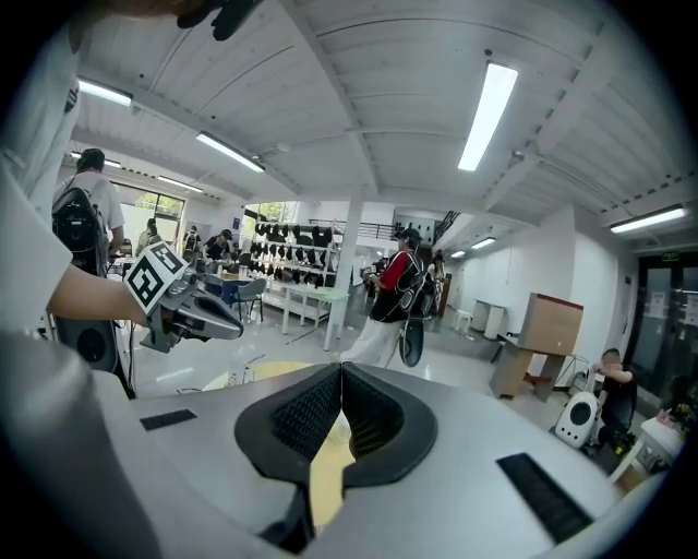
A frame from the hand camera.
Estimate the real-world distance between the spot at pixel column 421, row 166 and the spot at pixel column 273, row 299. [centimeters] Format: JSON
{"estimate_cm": 377}

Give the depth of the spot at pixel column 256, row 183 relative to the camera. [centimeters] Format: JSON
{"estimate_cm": 329}

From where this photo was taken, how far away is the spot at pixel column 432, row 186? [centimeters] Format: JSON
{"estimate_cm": 248}

